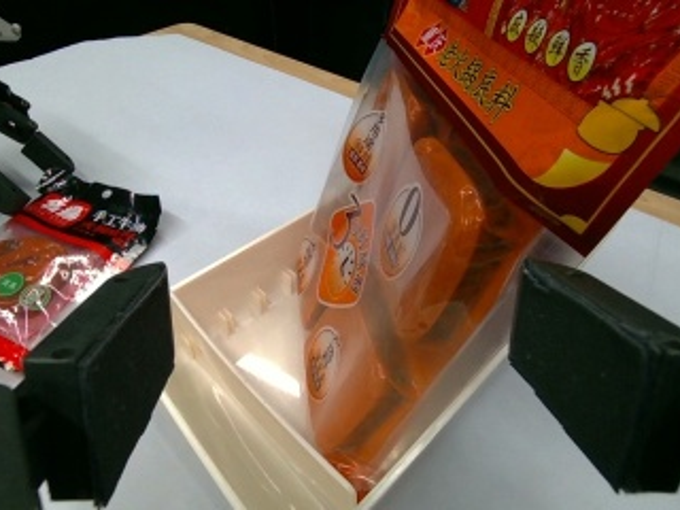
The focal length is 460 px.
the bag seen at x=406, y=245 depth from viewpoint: 16.4 cm
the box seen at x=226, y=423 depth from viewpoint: 23.8 cm
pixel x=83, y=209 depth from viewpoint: 34.1 cm
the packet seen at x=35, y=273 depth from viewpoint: 27.8 cm
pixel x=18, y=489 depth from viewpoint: 4.3 cm
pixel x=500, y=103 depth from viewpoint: 14.1 cm
